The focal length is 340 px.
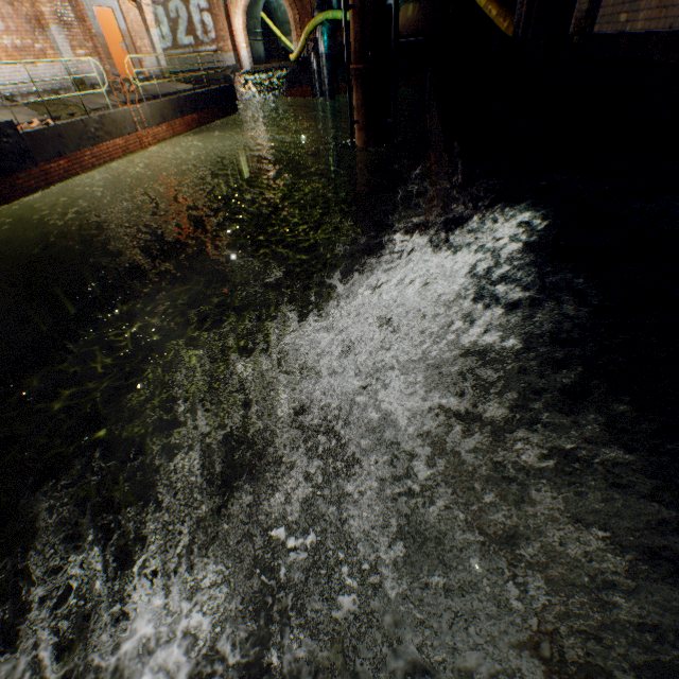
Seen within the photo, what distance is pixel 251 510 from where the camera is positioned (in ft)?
19.8

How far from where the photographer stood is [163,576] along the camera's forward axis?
18.0 ft

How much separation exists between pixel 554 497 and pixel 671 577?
1.11 feet

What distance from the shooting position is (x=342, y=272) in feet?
39.9

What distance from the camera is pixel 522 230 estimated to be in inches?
74.2

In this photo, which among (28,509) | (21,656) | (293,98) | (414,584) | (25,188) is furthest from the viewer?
(293,98)

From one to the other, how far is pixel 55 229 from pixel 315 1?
21.1 m

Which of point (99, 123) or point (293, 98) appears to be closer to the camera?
point (99, 123)

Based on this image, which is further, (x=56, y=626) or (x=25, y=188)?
(x=25, y=188)

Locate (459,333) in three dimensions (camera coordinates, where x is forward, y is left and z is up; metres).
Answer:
(1.75, -0.62, 0.03)

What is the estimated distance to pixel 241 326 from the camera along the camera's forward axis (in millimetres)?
10297

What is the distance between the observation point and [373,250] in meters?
10.9

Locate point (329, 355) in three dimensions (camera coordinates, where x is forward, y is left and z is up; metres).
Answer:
(8.72, 0.26, -0.42)

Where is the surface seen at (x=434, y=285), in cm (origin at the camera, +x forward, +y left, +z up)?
(374, -105, 59)

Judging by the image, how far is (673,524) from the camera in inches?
43.4

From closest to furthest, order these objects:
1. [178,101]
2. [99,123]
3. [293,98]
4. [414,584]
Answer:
[414,584] → [99,123] → [178,101] → [293,98]

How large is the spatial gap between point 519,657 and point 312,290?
35.6 ft

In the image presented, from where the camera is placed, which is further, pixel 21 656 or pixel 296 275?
pixel 296 275

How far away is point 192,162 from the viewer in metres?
14.7

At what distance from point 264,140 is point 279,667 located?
87.7ft

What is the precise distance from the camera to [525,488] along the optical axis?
4.33 feet

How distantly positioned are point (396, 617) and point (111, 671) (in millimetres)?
4040

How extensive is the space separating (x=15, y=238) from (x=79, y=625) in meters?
8.48
